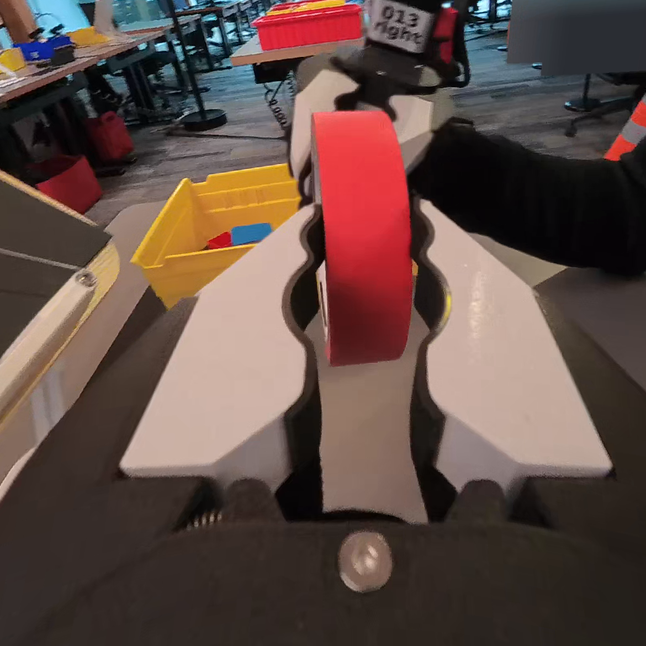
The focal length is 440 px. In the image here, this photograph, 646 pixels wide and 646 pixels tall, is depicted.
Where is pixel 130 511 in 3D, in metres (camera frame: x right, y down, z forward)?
(-0.024, 0.023, 0.065)

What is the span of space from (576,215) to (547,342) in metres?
0.37

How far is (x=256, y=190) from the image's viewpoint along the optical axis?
24.66 inches

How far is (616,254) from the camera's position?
15.88 inches

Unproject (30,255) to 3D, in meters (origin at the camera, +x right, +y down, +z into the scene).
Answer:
(-0.190, -0.048, 0.313)

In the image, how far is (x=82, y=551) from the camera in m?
0.06

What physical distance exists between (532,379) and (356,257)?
0.216ft

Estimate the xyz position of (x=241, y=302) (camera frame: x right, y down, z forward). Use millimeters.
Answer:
(-16, -5, 95)

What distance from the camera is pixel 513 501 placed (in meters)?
0.07

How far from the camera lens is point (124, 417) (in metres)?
0.08

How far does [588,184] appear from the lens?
37.0cm

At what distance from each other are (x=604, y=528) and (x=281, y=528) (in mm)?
40

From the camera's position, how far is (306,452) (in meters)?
0.08

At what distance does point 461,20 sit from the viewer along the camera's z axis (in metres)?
2.05

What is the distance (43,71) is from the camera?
236.1 cm
